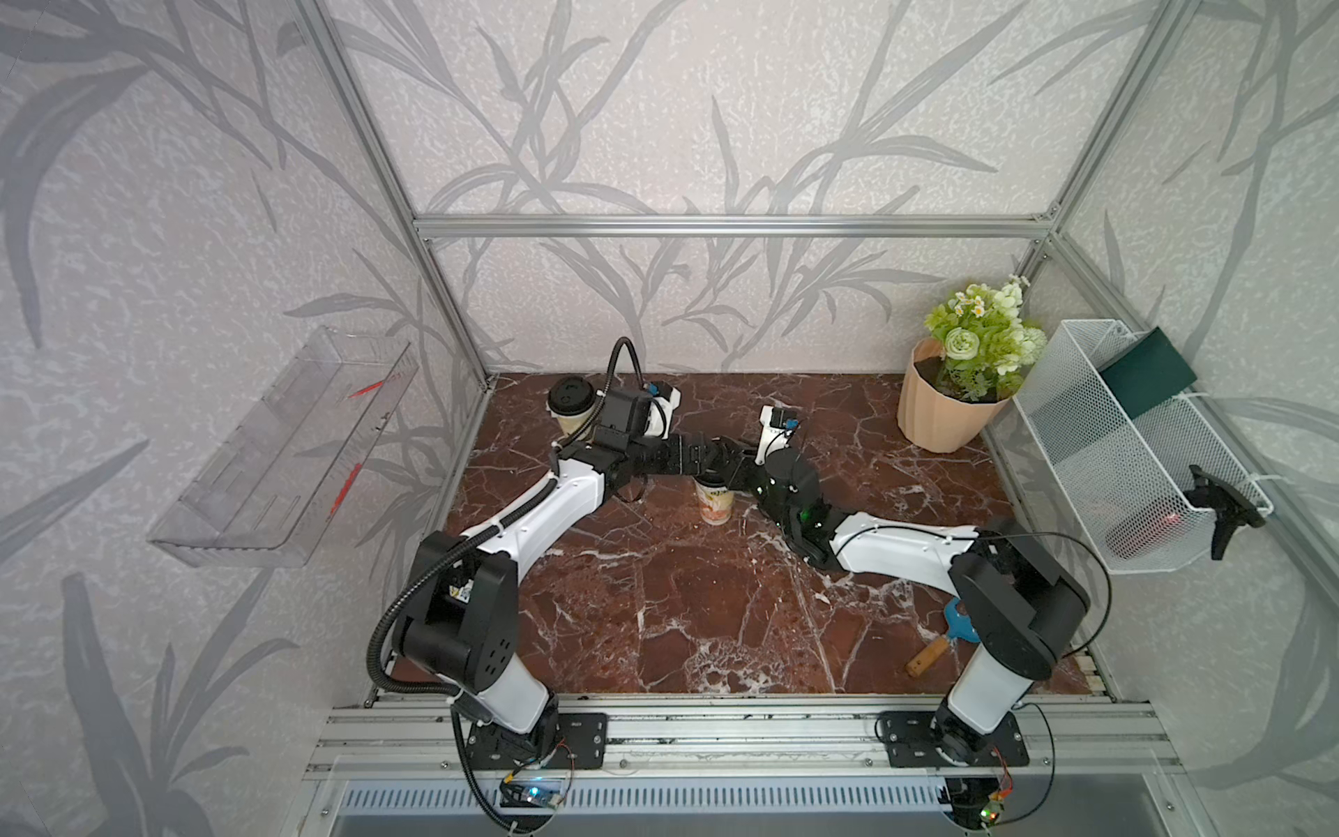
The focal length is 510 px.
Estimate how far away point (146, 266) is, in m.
0.524
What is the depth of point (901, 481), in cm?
104.9
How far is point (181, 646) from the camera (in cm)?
56.3
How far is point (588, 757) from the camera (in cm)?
73.4
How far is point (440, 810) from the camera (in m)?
0.700
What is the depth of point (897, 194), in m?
0.943
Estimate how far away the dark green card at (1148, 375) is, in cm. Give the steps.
Physical span ≈ 10.8 cm
Edges: (1117, 398), (1178, 352)
Span in the image = √((1178 - 1117)² + (398 - 352)²) = 76 px
Distance = focal length · physical span / span in the image = 510 · 10.8 / 76 = 72.5 cm
